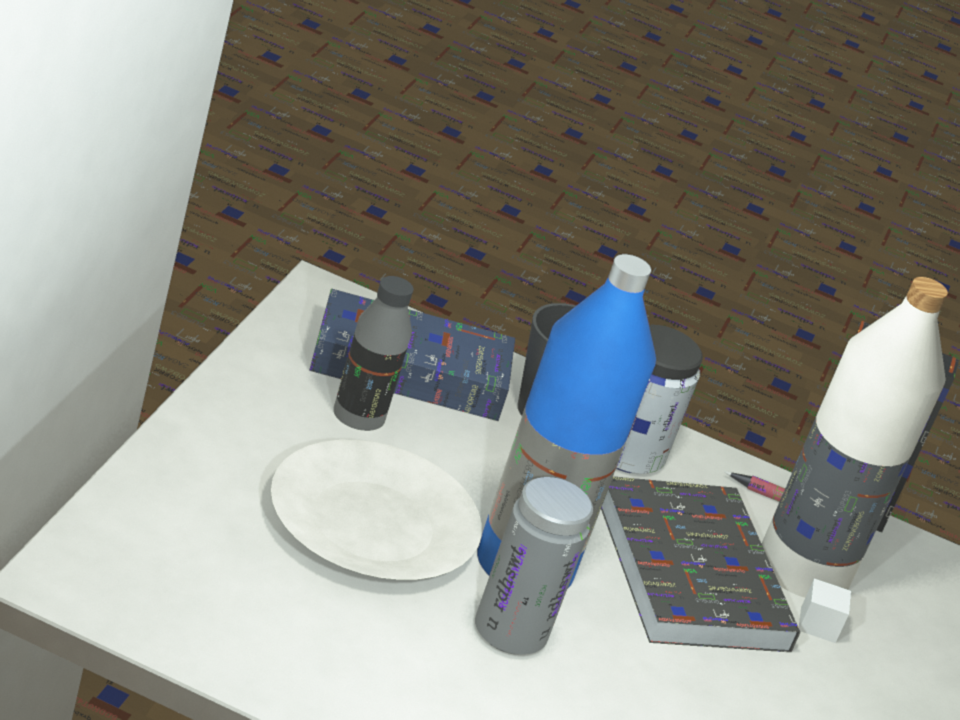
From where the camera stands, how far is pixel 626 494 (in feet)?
6.56

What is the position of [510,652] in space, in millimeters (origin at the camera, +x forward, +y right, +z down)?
(1807, 25, 238)

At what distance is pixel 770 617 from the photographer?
75.05 inches

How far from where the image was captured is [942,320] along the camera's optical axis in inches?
176.50

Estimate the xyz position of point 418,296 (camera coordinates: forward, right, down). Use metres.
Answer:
(4.034, -0.111, -0.115)

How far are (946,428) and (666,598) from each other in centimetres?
236.6

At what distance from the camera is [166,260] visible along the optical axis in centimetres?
226.5

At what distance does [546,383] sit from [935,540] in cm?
52.1

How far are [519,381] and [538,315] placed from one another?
0.322ft

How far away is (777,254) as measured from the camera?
14.852 ft

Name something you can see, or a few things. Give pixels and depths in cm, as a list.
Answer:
- bottle (581, 400): 177.3 cm
- jar (534, 565): 175.8 cm

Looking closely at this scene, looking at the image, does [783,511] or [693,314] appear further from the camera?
[693,314]

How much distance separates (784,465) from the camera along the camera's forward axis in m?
3.90

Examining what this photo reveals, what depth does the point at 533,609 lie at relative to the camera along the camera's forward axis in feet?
5.85

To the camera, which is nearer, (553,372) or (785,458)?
(553,372)

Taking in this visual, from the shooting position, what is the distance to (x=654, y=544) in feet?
6.39

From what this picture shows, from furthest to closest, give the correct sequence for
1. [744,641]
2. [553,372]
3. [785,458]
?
1. [785,458]
2. [744,641]
3. [553,372]

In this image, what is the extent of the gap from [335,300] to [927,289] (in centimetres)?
57.0
